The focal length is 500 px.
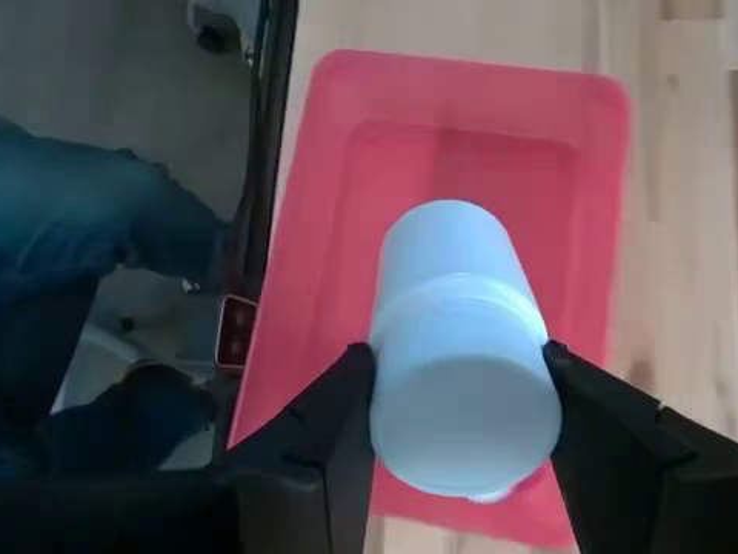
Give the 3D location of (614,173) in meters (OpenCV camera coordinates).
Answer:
(0.144, -0.061, 0.280)

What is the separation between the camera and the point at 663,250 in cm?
31.0

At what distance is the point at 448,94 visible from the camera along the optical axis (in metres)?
0.313

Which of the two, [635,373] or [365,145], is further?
[365,145]

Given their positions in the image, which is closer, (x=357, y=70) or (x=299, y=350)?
(x=357, y=70)

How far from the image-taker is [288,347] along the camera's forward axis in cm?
32.4

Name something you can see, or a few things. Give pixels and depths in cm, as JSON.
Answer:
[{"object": "pill bottle", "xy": [458, 357], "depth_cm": 8.3}]

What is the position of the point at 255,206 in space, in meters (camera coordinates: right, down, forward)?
(-0.076, -0.047, 0.347)

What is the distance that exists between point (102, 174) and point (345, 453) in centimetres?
67.5

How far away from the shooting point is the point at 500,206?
1.098 feet

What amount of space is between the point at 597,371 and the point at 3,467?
708mm

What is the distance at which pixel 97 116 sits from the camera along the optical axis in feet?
4.396

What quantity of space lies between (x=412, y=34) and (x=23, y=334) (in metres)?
0.643

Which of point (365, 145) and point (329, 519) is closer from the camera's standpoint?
point (329, 519)

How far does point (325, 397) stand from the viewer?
8.0 centimetres

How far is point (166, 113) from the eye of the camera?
1.307 meters

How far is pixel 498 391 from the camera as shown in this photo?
3.31 inches

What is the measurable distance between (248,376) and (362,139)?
184mm
